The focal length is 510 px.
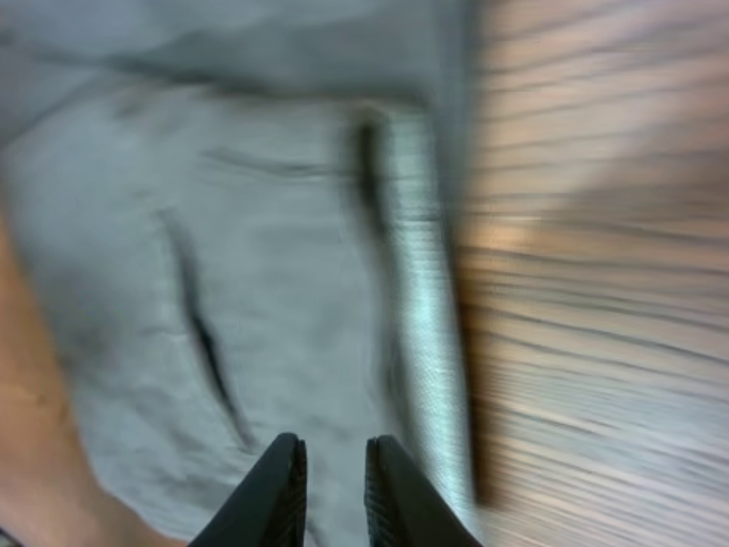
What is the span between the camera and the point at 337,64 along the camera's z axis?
0.182 meters

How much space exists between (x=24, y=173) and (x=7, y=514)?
51.4 centimetres

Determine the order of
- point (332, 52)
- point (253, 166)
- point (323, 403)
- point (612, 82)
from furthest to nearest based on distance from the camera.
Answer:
point (323, 403), point (253, 166), point (332, 52), point (612, 82)

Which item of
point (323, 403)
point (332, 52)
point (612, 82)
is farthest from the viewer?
point (323, 403)

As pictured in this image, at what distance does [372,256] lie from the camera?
0.199 m

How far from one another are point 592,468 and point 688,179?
0.342 feet

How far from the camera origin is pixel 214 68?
20.9cm

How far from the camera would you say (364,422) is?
0.228 m

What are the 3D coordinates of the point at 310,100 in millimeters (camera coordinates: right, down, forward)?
(-20, -64, 190)

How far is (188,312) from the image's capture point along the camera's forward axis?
26.3cm

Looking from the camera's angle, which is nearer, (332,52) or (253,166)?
(332,52)

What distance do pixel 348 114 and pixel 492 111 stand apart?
0.166ft

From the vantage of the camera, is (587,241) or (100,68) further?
(100,68)

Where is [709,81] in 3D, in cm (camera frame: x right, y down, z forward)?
(8.7, -4.9, 13.5)

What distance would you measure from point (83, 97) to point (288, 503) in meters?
0.258

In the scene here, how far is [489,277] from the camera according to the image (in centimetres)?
18.2

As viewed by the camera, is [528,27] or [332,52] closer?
[528,27]

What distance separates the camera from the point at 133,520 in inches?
16.05

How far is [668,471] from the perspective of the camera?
0.173 m

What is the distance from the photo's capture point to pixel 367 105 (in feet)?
0.589

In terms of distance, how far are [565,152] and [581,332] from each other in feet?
0.192

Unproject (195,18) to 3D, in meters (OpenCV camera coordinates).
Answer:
(-0.070, -0.106, 0.208)

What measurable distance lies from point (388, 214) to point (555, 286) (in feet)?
0.205
